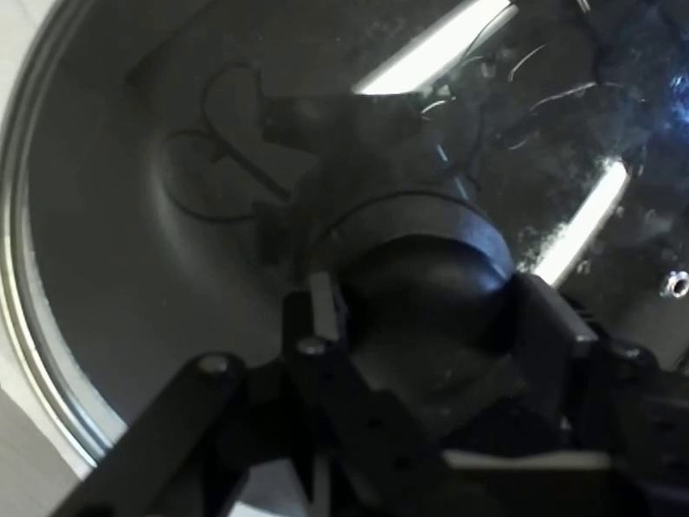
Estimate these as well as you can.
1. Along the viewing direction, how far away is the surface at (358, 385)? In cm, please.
11.2 cm
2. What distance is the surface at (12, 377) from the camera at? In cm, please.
33.9 cm
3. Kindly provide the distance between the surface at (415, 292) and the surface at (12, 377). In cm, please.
27.5 cm
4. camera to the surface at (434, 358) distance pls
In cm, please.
16.0 cm
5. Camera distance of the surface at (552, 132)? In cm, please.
20.9 cm
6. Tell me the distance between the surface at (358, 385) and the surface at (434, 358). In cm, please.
5.2 cm
